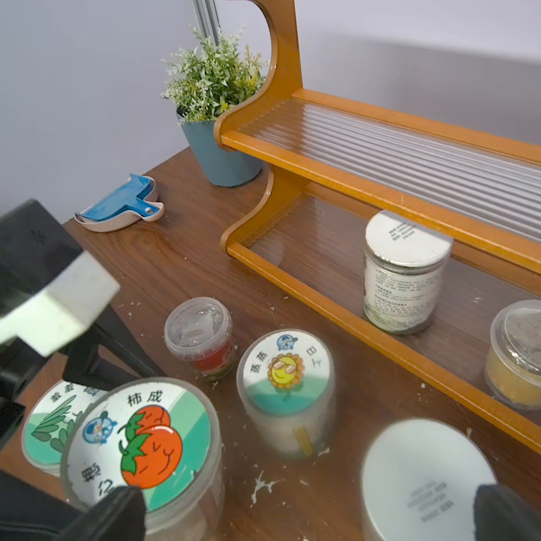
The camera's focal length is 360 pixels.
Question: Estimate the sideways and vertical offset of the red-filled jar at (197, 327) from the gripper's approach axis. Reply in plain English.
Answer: The sideways and vertical offset from the gripper's axis to the red-filled jar at (197, 327) is 106 mm to the left and 109 mm down.

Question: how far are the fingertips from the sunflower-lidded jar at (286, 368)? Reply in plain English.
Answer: The distance from the fingertips to the sunflower-lidded jar at (286, 368) is 218 mm.

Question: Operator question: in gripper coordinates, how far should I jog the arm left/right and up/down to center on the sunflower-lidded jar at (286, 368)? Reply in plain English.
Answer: To center the sunflower-lidded jar at (286, 368) on the tool axis, the gripper moves 8 mm to the left and 100 mm down.

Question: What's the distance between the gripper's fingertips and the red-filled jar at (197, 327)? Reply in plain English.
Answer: The Euclidean distance from the gripper fingertips to the red-filled jar at (197, 327) is 312 mm.

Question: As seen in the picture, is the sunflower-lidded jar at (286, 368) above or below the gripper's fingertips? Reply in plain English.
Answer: In the picture, the sunflower-lidded jar at (286, 368) is above the gripper's fingertips.

